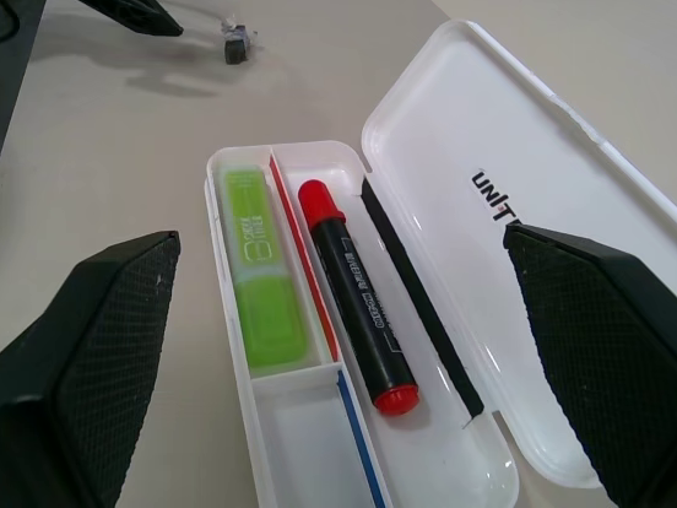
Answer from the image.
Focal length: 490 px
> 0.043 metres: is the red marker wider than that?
no
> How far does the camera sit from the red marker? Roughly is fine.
0.22 metres
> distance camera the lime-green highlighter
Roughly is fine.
0.22 metres
